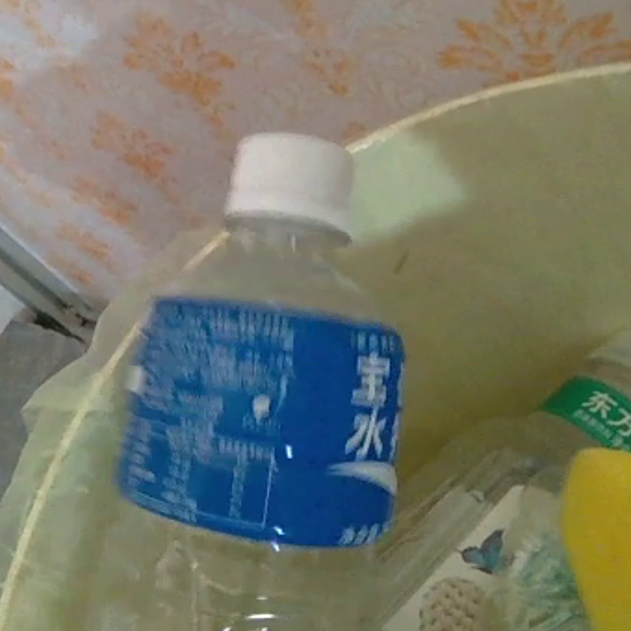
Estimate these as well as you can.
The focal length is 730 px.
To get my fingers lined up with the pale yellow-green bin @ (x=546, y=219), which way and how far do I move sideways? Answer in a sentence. To line the gripper up with the pale yellow-green bin @ (x=546, y=219), it needs to move 99 mm to the right.
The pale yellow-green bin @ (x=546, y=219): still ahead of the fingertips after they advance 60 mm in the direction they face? Yes
